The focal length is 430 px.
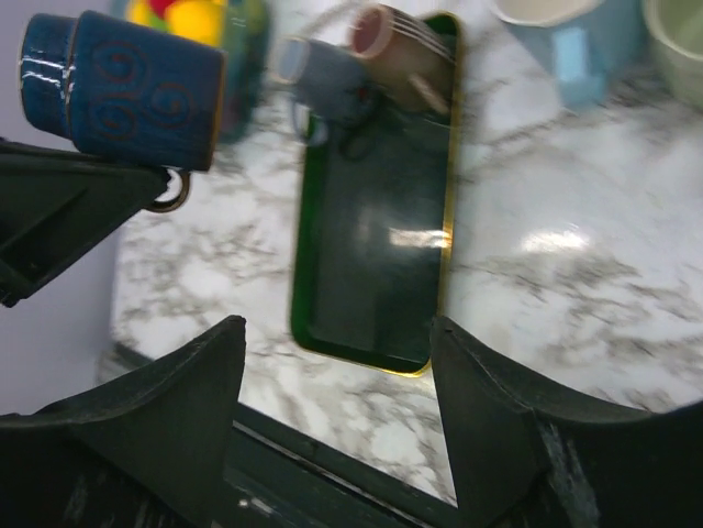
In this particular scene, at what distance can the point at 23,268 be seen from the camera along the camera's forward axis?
0.203 m

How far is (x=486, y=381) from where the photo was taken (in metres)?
0.087

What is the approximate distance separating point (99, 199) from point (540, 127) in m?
0.305

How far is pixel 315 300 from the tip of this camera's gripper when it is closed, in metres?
0.323

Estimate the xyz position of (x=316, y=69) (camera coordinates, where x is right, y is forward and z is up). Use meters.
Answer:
(-0.033, 0.378, 0.173)

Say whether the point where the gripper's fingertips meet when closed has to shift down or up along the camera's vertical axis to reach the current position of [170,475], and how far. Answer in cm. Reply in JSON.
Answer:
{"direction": "down", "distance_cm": 2.3}

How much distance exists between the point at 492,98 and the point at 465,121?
0.028 m

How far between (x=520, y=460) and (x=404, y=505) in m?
0.372

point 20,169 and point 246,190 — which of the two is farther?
point 246,190

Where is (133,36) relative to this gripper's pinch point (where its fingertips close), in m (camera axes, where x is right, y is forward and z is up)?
(-0.091, 0.039, 0.121)

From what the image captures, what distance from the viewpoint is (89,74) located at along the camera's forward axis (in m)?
0.181

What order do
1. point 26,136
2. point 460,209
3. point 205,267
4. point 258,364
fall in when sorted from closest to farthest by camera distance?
1. point 460,209
2. point 258,364
3. point 205,267
4. point 26,136

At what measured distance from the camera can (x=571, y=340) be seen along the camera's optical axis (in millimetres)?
309

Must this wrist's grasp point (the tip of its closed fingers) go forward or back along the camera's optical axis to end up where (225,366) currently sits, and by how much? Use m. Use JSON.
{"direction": "back", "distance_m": 0.026}

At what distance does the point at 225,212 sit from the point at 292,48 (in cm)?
27.0

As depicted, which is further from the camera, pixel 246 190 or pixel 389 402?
pixel 246 190

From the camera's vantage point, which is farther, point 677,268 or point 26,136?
point 26,136

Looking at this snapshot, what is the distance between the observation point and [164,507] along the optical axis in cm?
8.3

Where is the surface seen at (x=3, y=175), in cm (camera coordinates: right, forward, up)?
(-15.7, 19.1, 4.1)

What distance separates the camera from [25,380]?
0.733 m

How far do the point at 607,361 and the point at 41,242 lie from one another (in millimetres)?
345

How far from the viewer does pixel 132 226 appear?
769 millimetres

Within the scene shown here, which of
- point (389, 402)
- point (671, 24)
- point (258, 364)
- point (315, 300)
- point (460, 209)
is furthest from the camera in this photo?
point (258, 364)

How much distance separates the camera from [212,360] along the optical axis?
0.365 ft

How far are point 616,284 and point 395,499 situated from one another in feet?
0.877

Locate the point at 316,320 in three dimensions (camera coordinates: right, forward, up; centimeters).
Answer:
(-4.1, 46.6, -5.8)

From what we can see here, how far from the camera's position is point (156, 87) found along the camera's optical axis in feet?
0.621
